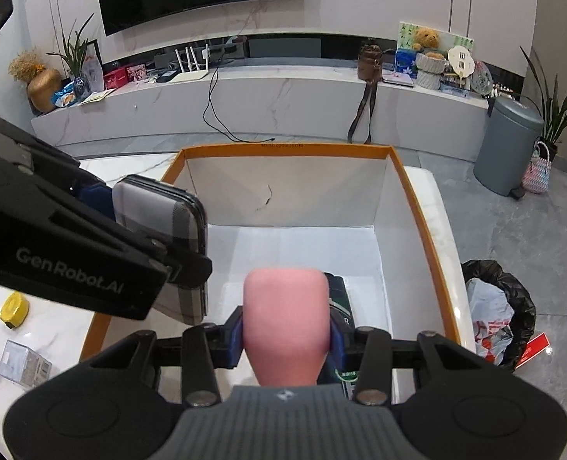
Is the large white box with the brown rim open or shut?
Open at the top
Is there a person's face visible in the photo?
No, there isn't.
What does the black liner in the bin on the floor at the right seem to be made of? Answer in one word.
Plastic
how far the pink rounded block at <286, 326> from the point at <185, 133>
About 158.4 centimeters
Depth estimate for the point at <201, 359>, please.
About 7.2 centimeters
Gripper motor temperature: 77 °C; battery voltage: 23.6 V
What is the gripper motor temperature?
The gripper motor temperature is 77 °C.
